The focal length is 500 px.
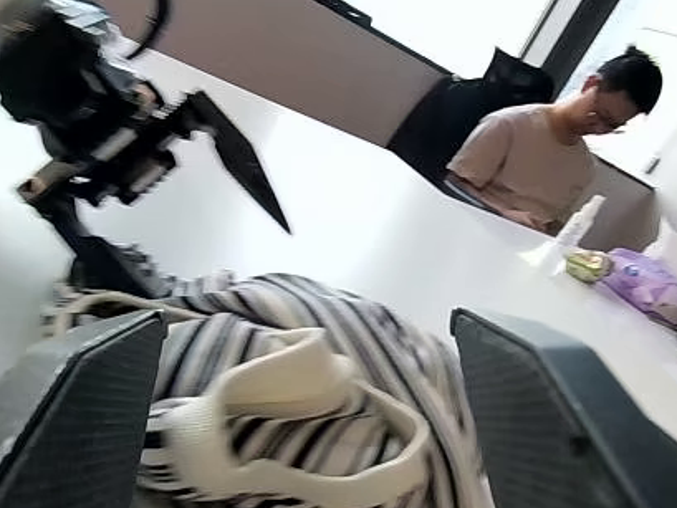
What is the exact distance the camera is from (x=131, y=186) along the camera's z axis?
275 mm

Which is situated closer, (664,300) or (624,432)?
(624,432)

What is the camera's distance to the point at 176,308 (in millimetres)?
218

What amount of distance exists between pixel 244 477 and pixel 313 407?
0.032 m

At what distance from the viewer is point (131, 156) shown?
269mm

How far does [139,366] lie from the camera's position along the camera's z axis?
0.089m

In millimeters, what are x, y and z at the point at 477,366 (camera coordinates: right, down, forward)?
(26, 21, 93)

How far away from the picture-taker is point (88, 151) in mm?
248

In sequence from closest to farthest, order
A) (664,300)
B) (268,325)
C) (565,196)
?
(268,325) → (664,300) → (565,196)

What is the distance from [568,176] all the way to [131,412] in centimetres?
172.3

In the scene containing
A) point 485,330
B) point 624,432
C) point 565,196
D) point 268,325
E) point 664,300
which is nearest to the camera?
point 624,432

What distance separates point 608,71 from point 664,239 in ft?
2.450

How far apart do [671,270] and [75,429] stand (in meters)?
0.966

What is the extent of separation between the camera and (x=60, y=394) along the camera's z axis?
63mm

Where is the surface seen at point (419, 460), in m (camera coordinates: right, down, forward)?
(0.028, 0.073, 0.172)

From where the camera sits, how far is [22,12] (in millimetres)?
229

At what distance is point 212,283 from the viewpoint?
0.235m

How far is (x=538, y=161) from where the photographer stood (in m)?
1.575

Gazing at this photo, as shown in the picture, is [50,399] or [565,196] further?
[565,196]

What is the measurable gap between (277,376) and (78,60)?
0.173m

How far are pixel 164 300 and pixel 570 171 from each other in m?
1.615

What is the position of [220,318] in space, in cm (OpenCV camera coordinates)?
(-4.6, 2.5, 19.4)
